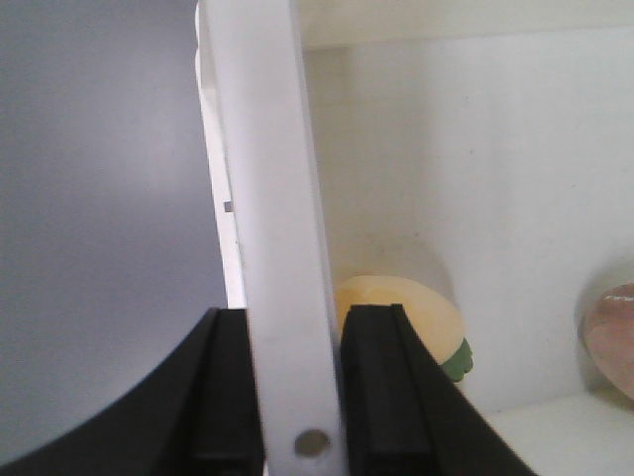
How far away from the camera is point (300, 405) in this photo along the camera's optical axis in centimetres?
7.9

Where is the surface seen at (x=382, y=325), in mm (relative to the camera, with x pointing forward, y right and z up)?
(98, 15, -22)

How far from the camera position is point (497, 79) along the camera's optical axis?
337 millimetres

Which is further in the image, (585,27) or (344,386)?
(585,27)

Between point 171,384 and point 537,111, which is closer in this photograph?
point 171,384

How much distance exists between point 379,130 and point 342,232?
0.073 meters

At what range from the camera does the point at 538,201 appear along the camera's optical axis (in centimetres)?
34.4

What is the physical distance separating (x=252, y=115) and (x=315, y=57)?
0.258m

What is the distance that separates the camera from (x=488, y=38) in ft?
1.099

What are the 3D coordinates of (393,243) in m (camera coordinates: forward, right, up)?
(0.324, 0.058, -0.018)

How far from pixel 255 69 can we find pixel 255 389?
0.179 feet

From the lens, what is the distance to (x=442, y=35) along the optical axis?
32.6cm

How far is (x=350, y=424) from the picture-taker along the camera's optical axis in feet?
0.270

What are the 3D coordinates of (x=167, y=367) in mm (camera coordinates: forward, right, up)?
(86, -24, -26)

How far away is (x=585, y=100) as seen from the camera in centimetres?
34.9

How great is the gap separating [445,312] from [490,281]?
6.9cm

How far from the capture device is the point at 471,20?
30.7cm

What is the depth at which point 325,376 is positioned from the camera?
0.264ft

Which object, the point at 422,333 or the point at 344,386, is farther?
the point at 422,333

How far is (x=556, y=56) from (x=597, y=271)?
15.4cm

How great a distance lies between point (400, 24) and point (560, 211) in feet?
0.568
